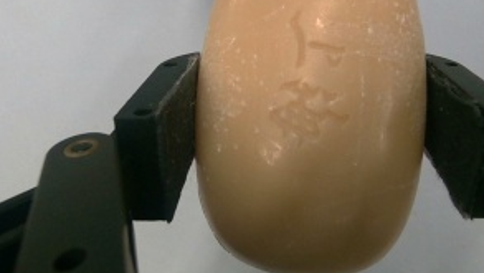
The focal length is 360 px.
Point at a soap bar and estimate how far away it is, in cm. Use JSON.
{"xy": [311, 91], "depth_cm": 7.8}
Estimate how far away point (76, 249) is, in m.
0.050
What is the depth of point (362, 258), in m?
0.086
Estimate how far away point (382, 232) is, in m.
0.085
